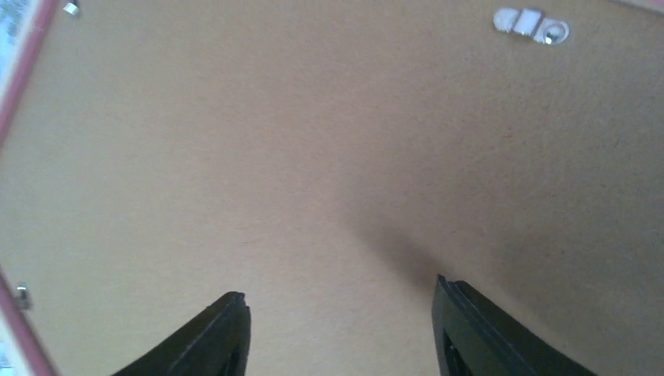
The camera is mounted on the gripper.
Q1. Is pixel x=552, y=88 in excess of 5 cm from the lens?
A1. Yes

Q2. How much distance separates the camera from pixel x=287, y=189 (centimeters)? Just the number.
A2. 15.7

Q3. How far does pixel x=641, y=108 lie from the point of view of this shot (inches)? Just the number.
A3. 4.1

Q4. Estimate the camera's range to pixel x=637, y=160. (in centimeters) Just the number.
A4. 10.3

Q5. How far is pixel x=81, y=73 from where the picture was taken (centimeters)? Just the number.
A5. 23.9

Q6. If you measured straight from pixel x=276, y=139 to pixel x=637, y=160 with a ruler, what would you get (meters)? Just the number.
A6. 0.136

